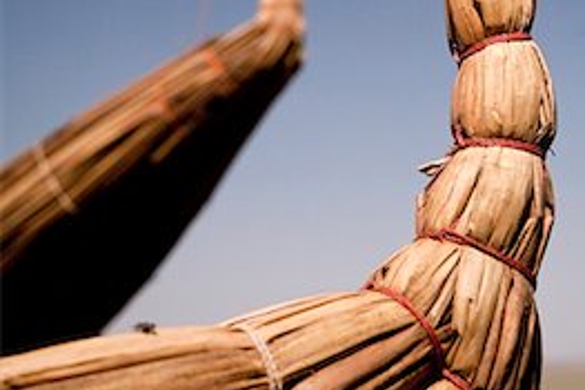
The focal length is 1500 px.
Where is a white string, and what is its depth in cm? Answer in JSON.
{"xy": [54, 181], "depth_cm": 309.0}
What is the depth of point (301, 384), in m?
3.663
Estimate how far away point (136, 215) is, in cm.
315.3
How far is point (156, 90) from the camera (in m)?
3.146
